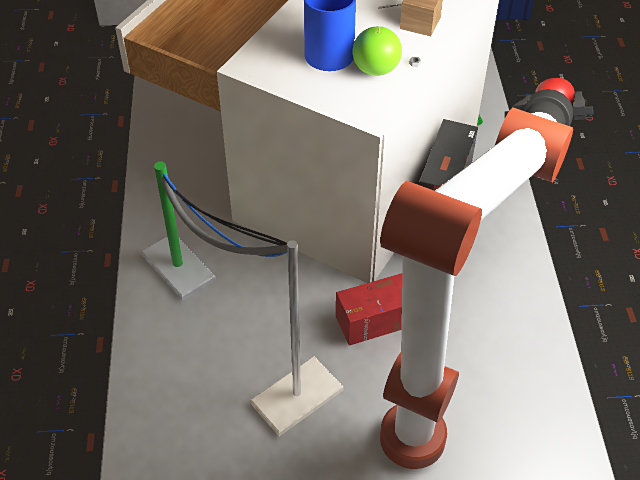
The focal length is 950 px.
Question: Give me the range from the camera to the box at (x=370, y=309).
A) 11 feet B) 5 feet
Answer: B) 5 feet

Question: Give me the range from the camera to the cube at (x=420, y=16).
A) 3 feet B) 5 feet
Answer: B) 5 feet

Question: Give me the range from the camera to point (x=295, y=238).
A) 4 feet B) 8 feet C) 6 feet
Answer: C) 6 feet

Question: Give me the range from the camera to point (x=298, y=201).
A) 5 feet B) 3 feet
Answer: A) 5 feet

